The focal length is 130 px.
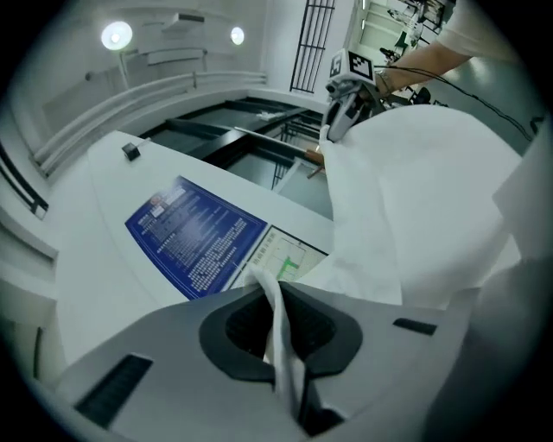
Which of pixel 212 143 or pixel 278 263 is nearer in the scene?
pixel 278 263

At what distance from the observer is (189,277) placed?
0.291 meters

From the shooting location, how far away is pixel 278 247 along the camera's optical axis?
37.7 cm

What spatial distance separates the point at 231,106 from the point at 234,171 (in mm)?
3014

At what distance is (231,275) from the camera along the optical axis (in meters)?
0.313

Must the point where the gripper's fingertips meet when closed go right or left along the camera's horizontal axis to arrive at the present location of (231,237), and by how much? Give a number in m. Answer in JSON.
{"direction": "left", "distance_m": 0.137}

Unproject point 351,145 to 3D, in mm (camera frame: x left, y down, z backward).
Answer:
(-145, -137, -211)

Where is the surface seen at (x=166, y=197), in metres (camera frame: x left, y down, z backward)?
(0.420, -0.077, -0.418)

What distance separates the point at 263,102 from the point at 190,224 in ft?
14.483

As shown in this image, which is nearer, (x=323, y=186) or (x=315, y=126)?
(x=323, y=186)

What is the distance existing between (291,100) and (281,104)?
31.0 cm

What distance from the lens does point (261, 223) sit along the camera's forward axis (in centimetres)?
41.5

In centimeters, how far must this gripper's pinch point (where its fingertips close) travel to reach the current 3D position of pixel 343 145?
25.5

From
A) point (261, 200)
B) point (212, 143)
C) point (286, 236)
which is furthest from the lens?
point (212, 143)

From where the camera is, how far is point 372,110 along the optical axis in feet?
0.615

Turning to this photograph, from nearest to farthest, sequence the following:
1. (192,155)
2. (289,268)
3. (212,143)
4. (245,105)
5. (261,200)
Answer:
(289,268) → (261,200) → (192,155) → (212,143) → (245,105)

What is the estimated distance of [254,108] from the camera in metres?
2.607

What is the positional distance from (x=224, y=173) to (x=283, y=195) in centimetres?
57.2

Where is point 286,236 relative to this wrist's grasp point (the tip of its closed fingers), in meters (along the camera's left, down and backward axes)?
(-0.027, 0.008, -0.290)

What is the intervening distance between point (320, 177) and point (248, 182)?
37.87 inches

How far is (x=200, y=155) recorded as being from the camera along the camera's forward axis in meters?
1.010

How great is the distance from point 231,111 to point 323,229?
3.639 m

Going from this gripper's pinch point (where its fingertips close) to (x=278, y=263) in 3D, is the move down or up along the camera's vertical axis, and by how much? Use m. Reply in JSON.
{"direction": "down", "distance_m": 0.076}

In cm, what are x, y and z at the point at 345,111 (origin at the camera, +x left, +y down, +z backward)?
(-12.6, -19.1, -18.2)

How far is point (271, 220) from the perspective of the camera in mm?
426

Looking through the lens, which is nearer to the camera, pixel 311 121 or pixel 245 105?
pixel 311 121

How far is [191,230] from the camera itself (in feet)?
1.187
